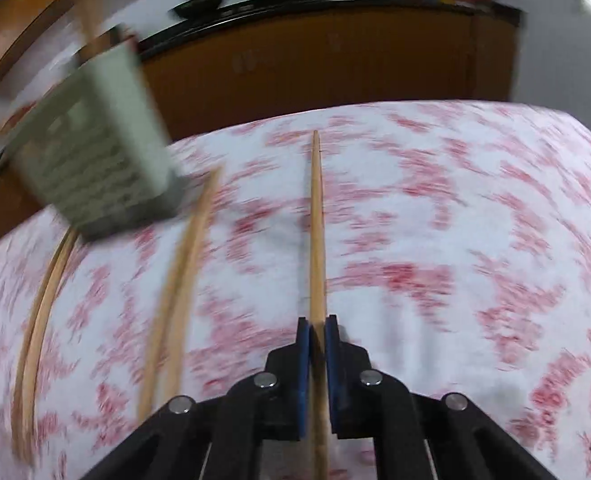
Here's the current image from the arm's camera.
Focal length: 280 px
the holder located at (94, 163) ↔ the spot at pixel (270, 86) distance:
121.0 centimeters
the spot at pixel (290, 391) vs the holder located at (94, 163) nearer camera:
the spot at pixel (290, 391)
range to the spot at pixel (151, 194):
19.6 centimeters
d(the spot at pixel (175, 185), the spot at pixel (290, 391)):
19.9 centimeters
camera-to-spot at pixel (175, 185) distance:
21.9 centimeters
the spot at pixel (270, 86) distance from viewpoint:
116.8 centimeters
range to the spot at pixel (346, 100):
126.0 centimeters
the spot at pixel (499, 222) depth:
15.1 centimeters
